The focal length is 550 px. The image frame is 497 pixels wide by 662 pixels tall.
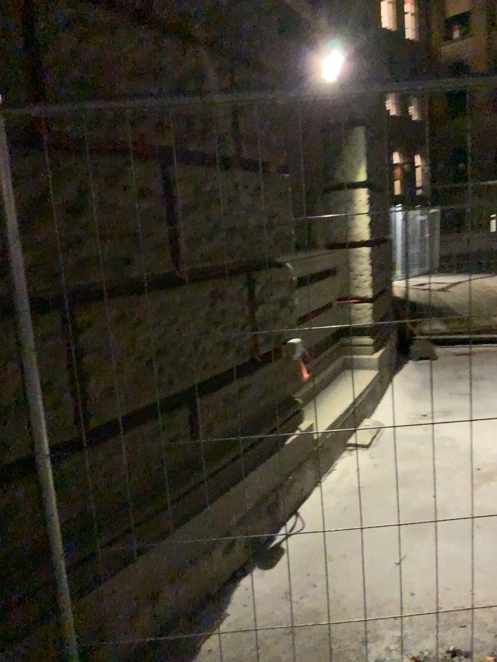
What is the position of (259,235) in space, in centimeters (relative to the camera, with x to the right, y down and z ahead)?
(6, -46, 290)

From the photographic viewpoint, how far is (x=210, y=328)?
253 centimetres

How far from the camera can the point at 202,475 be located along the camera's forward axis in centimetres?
184

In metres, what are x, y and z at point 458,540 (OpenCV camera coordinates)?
(1.03, 1.06, 2.70)

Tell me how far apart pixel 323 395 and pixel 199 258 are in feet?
6.86

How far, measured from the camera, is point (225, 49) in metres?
2.63

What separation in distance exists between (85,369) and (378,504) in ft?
6.60

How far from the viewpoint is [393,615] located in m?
2.25

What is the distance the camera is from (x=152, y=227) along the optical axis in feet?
6.89

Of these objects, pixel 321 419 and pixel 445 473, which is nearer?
pixel 445 473

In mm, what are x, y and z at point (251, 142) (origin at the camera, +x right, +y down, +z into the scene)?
(20, -955, 2902)

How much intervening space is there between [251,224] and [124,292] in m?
0.93

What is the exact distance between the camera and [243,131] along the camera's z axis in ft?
9.27

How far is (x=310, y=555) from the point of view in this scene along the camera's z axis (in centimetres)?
264

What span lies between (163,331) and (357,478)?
1061mm

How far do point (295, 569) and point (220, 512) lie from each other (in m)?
0.43

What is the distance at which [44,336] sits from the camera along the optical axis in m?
1.78

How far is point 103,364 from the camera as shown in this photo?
1.92 m

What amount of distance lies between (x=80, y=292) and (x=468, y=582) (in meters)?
2.05
